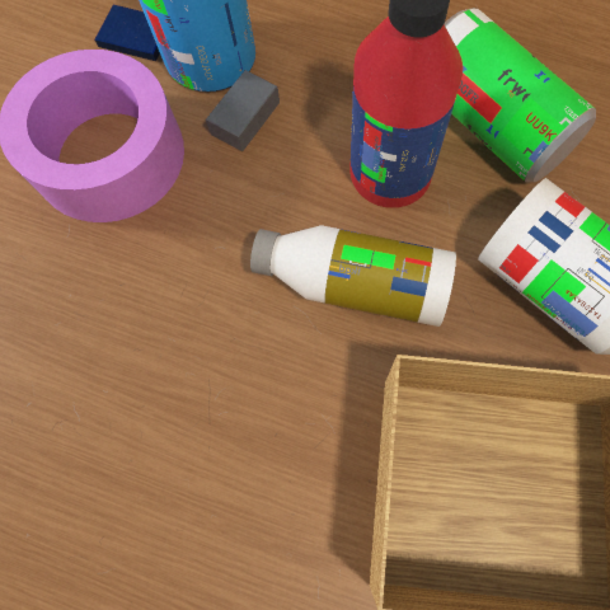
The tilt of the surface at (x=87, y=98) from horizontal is 90 degrees.
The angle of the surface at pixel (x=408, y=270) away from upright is 85 degrees.
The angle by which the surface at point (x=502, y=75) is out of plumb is 69 degrees.
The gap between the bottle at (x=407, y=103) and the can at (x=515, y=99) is 2.5 cm.
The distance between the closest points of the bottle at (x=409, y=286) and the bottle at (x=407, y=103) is 3.9 cm.
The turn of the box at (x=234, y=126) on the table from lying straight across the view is 58 degrees.
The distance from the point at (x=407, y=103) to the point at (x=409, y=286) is 10.9 cm.
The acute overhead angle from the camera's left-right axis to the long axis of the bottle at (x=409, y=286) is 13 degrees.
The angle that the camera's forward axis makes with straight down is 18 degrees.
